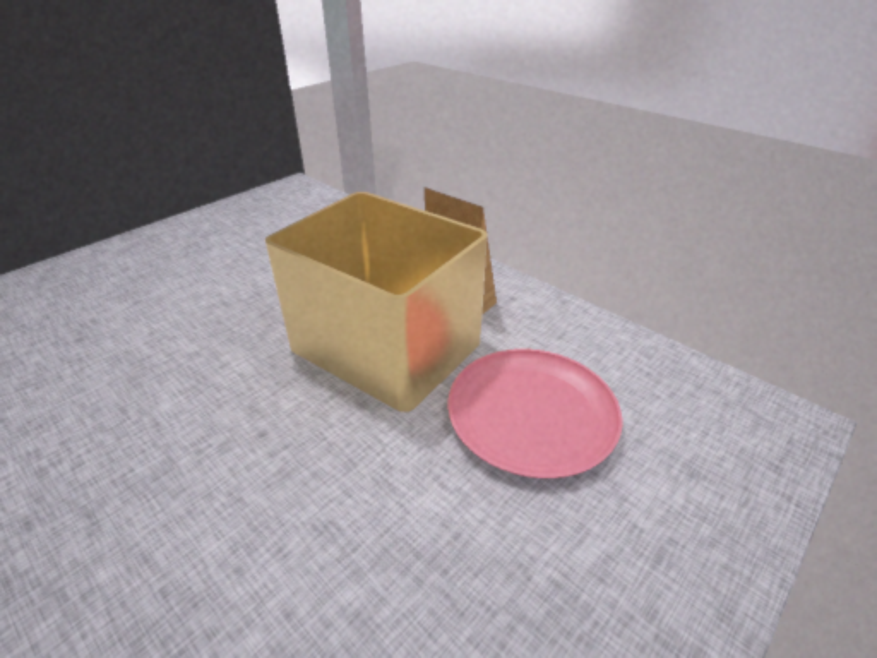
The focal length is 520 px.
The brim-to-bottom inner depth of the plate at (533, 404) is 14 mm.
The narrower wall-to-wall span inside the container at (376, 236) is 153 mm.
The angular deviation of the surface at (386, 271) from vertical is 0 degrees.
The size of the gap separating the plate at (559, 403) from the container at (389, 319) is 19 mm.
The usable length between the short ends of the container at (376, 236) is 190 mm.
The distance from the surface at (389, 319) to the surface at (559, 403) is 222 mm.
